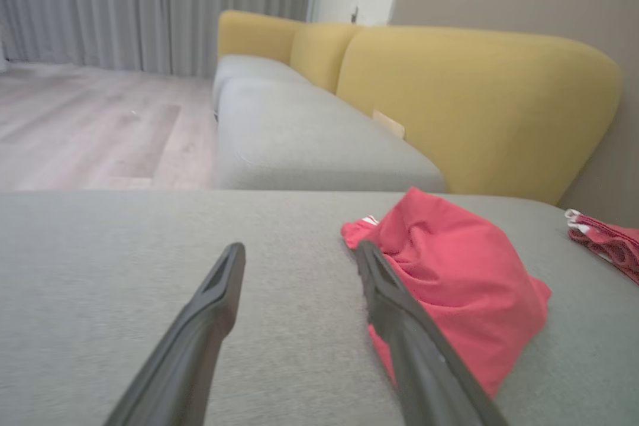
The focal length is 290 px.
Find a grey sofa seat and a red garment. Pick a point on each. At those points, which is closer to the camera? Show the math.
Grey sofa seat: at (302, 142), depth: about 69.3 cm
Red garment: at (449, 253), depth: about 21.3 cm
Compare the depths: 21.3 < 69.3
Closer to the camera: red garment
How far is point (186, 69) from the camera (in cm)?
327.8
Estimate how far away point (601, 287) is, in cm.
33.7
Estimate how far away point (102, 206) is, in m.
0.34
